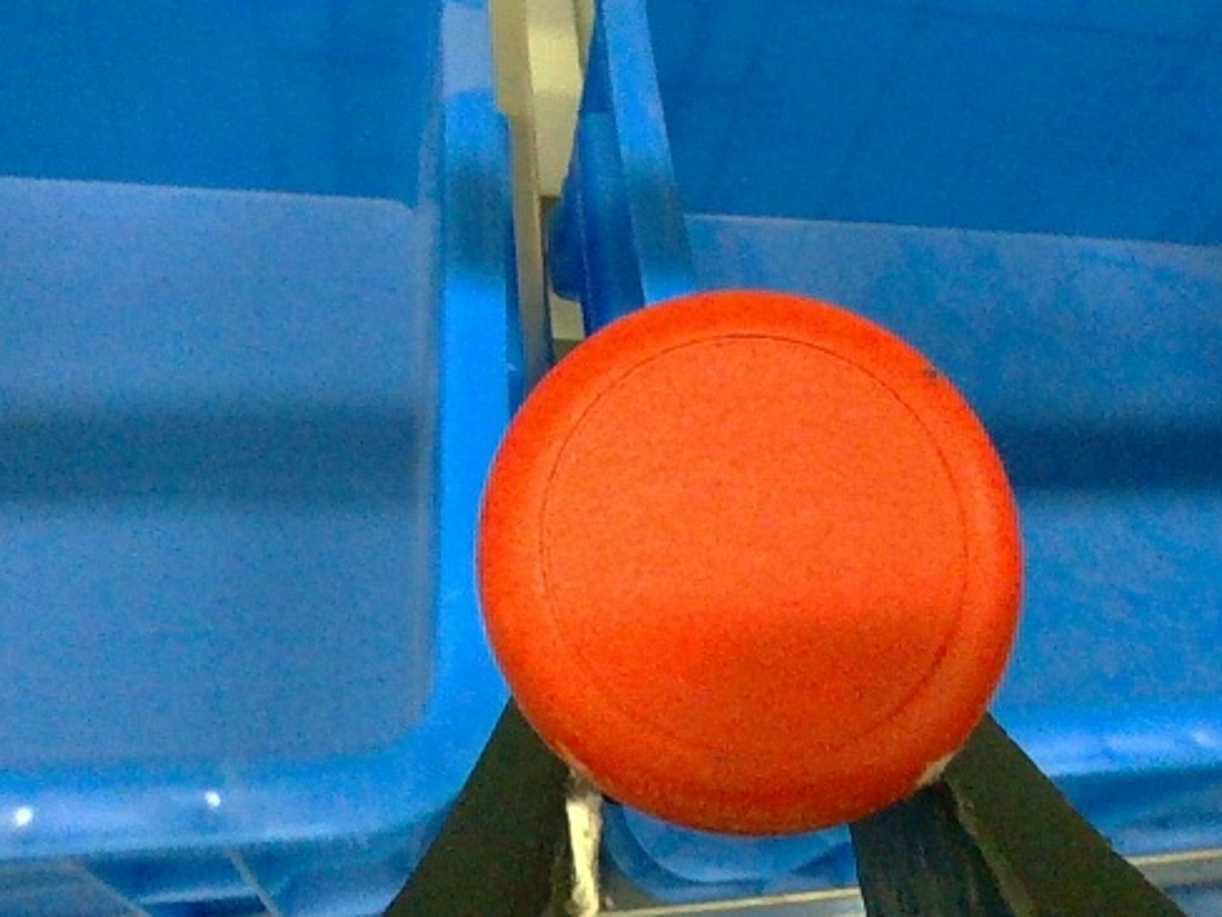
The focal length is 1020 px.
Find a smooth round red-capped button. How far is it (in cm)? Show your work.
Location: (752, 557)
Endpoints: (479, 562), (1020, 562)
Size in the image = 1020 - 479 = 541 px
Real size ≈ 3.6 cm
Depth = focal length × real size / size in the image = 1020 × 3.6 / 541 = 6.8 cm
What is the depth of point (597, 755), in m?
0.063
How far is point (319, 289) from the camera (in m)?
0.443
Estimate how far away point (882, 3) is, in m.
0.418
